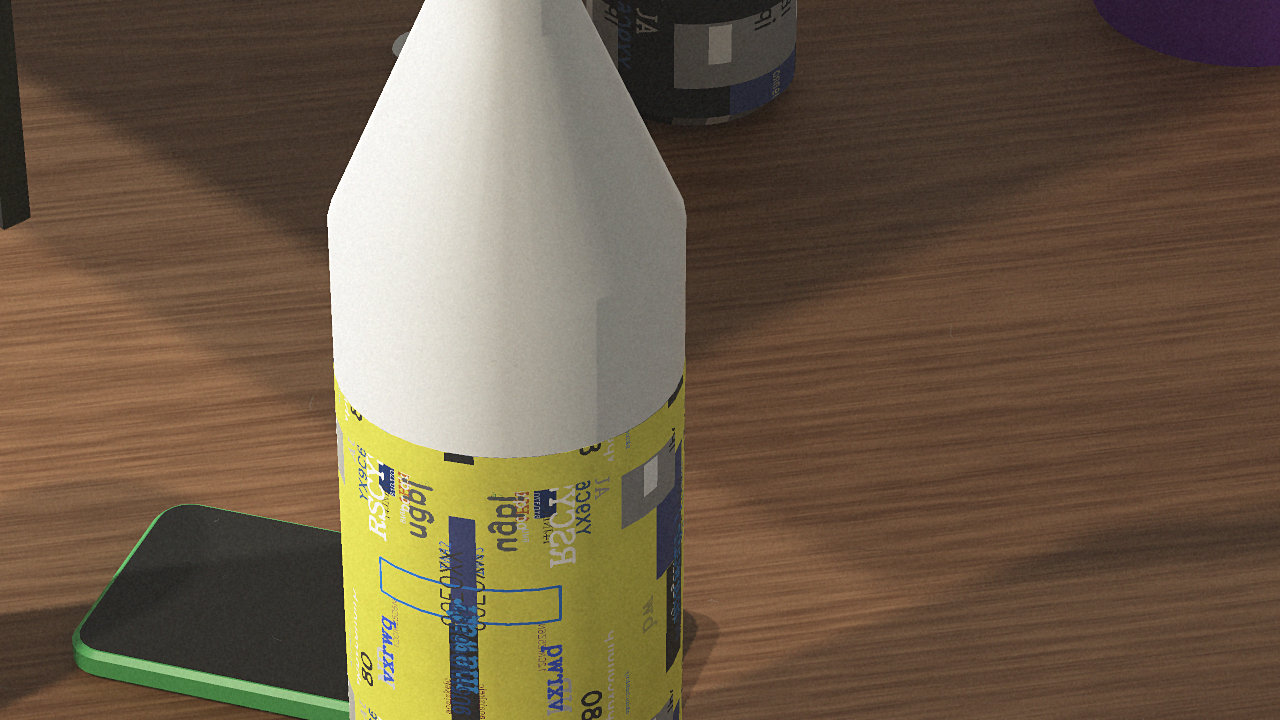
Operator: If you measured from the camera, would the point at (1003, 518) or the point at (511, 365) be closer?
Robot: the point at (511, 365)
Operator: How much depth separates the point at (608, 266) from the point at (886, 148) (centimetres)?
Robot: ~41.3 cm
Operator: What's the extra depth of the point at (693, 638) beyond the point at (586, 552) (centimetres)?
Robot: ~17.7 cm
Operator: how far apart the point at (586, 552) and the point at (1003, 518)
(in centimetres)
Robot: ~24.6 cm
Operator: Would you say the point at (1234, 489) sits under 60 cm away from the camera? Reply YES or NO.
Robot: NO
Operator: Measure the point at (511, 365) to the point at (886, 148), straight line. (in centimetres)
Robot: ~42.9 cm
